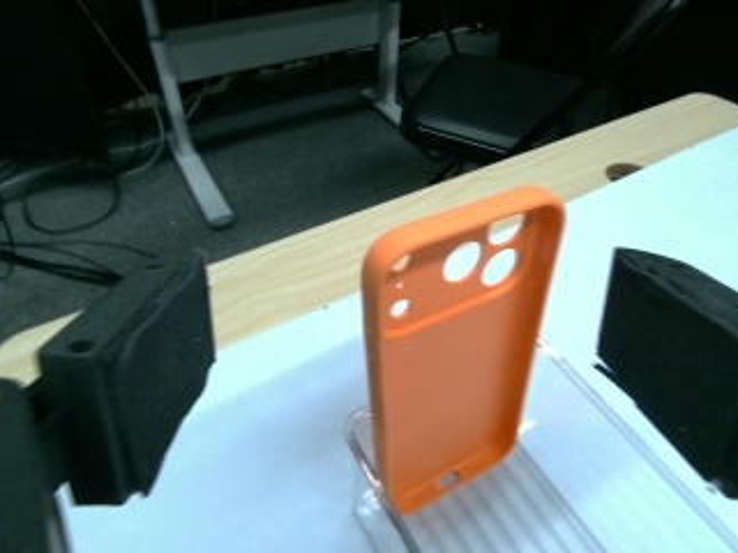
**Question:** Which is closer to where the photo was taken from, the spot at (x=116, y=279) or the spot at (x=134, y=399)? Format: JSON
**Answer:** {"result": "spot at (x=134, y=399)"}

**Question:** How far is the spot at (x=335, y=56) from where the picture was taken? In inches, please. Format: JSON
**Answer:** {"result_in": 87.3}

**Question:** The spot at (x=706, y=58) nearer to the lens than the spot at (x=513, y=487)? Format: JSON
**Answer:** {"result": false}

**Question:** Depth estimate for the spot at (x=543, y=26), please. In inches, please. Format: JSON
**Answer:** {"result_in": 47.6}

**Question:** From where this photo was taken, how far away is the spot at (x=550, y=250)? In inches, please. Format: JSON
**Answer:** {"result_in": 7.0}

**Question:** Using depth, how far is the spot at (x=335, y=56) from the spot at (x=134, y=399)? In inches, please. Format: JSON
**Answer:** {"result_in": 93.3}

